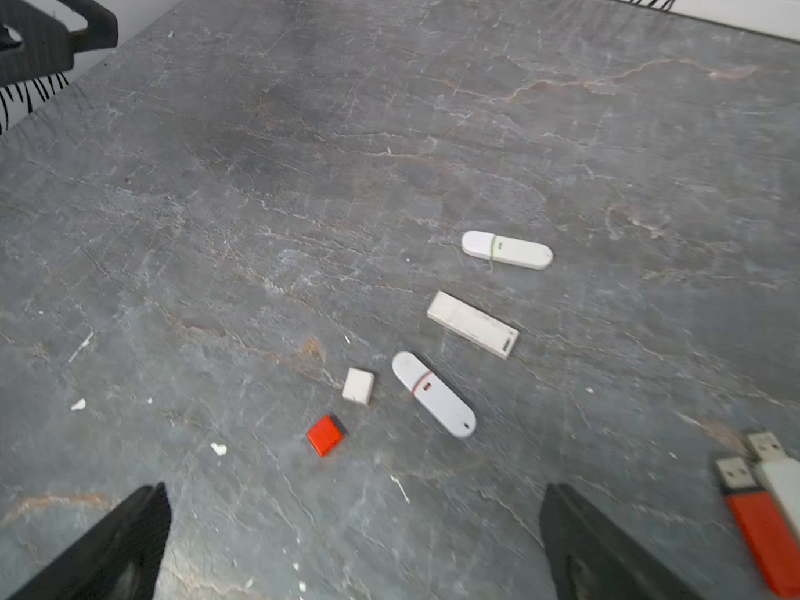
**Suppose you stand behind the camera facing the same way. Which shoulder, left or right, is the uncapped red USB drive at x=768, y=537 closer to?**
right

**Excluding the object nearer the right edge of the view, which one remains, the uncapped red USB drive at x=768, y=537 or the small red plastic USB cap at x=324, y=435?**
the small red plastic USB cap

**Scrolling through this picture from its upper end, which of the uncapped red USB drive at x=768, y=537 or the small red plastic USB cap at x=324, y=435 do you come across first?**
the small red plastic USB cap

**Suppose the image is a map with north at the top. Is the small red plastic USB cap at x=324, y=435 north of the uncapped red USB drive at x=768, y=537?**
yes

